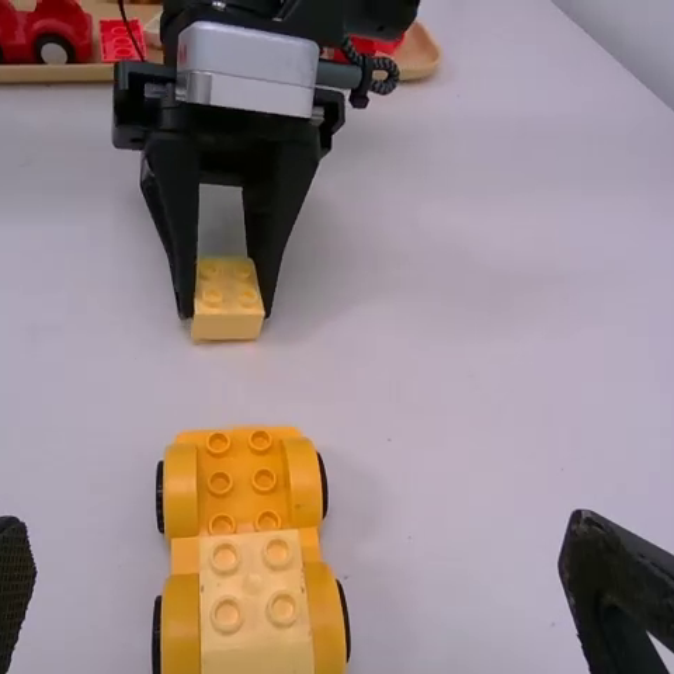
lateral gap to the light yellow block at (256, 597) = left 11 millimetres
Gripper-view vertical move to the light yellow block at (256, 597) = down
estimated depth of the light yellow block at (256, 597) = 162 millimetres
